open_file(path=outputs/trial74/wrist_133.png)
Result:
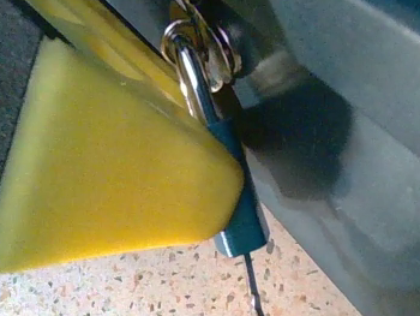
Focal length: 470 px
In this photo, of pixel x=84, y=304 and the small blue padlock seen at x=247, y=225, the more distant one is pixel x=84, y=304.
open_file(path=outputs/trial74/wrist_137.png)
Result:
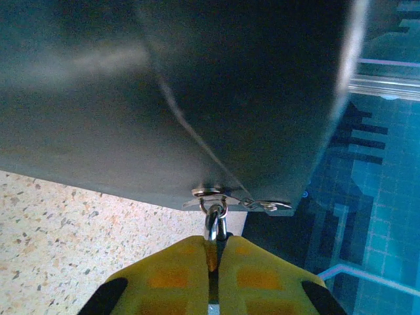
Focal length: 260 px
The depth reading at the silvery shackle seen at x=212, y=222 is 3.2 inches.
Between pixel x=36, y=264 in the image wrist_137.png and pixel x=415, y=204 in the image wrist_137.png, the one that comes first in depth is pixel x=36, y=264 in the image wrist_137.png.
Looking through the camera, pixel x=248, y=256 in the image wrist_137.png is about 2.9 inches away.
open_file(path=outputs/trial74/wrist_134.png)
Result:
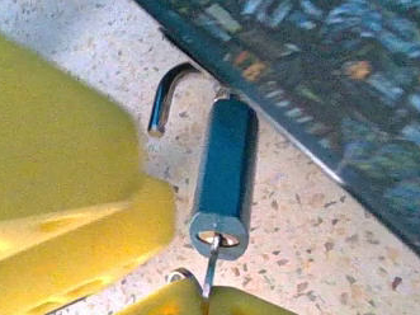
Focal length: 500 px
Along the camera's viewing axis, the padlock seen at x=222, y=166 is 3.6 inches out.
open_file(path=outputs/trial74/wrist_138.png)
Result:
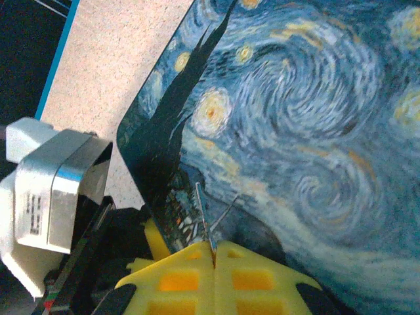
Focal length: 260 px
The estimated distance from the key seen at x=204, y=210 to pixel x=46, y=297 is 3.3 inches.
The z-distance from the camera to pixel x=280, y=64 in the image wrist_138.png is 3.9 inches.
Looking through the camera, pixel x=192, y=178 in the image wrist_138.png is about 4.6 inches away.
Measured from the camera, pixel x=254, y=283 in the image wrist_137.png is 2.6 inches away.
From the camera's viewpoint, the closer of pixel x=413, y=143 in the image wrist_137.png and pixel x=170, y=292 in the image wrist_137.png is pixel x=170, y=292 in the image wrist_137.png.
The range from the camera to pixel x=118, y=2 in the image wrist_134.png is 8.2 inches.
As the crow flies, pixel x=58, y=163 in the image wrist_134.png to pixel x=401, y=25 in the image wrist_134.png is 2.1 inches.
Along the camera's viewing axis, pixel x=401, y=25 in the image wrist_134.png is 2.9 inches out.
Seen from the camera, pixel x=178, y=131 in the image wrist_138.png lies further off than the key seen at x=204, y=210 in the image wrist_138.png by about 0.9 inches.
